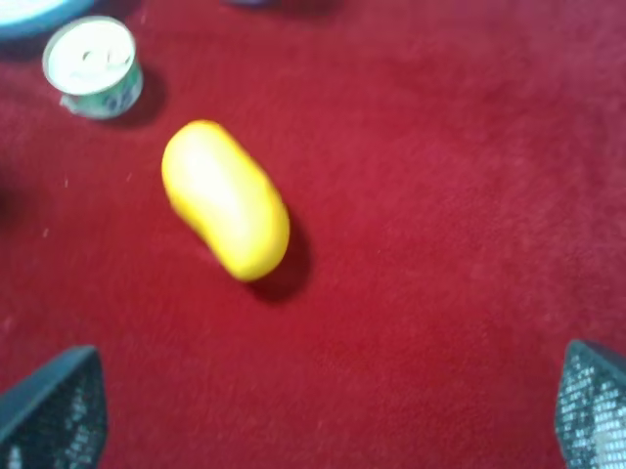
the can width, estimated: 6.5 cm
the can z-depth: 43.3 cm
